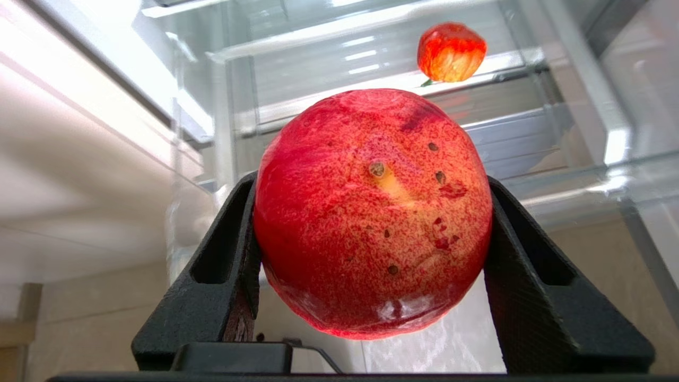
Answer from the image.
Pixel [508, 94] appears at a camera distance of 503 mm.
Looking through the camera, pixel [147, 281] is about 1283 mm away.
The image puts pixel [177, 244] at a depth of 297 mm.
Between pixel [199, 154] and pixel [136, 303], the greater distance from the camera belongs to pixel [136, 303].
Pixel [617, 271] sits 1117 mm from the camera.
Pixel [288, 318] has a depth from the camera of 1105 mm.
